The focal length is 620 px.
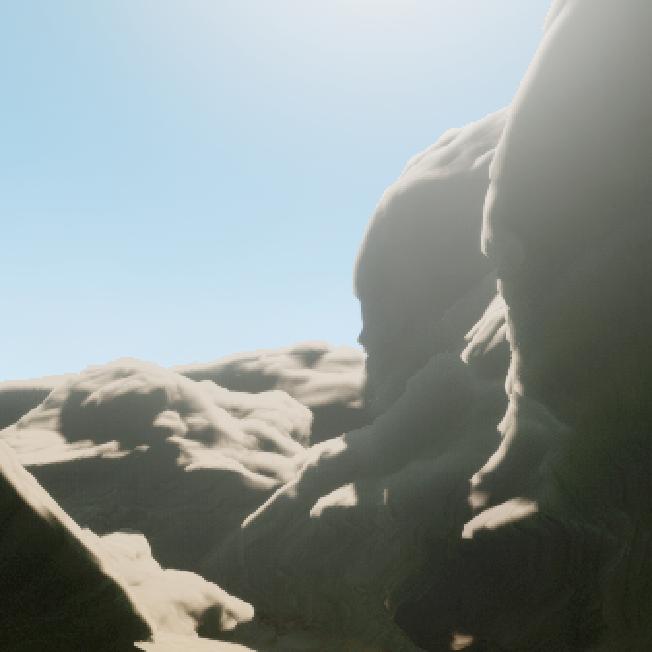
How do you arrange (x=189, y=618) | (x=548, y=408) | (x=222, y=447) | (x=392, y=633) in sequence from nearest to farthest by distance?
(x=548, y=408) < (x=189, y=618) < (x=392, y=633) < (x=222, y=447)

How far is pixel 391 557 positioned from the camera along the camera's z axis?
43777 millimetres

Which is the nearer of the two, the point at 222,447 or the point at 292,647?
the point at 292,647

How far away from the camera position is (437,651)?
104ft

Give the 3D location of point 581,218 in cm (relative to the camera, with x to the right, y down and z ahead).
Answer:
(993, -391, 2817)

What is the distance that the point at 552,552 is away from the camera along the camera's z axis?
98.3ft

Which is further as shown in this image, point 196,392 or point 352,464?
point 196,392

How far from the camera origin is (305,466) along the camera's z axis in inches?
2388

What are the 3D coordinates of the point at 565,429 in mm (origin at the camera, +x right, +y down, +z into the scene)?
(10470, 4938, 29371)

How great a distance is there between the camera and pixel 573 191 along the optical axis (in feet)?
93.7

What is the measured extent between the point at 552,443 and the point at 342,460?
30139 mm

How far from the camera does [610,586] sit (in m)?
23.9

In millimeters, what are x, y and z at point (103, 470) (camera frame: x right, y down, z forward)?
(-20286, 13176, 52913)

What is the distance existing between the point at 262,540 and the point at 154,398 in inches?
723

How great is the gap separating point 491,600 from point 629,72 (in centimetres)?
2393

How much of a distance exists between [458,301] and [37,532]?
56.8m

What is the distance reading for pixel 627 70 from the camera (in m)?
25.8

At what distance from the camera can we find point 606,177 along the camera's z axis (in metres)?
27.2

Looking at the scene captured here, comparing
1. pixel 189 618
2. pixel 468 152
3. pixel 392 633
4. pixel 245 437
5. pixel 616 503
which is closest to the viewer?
pixel 616 503

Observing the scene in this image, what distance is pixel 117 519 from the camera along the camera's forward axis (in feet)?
194

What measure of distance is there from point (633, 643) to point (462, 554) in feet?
54.4

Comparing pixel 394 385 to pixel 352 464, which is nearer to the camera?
pixel 352 464

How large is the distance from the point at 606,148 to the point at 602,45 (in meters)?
3.44
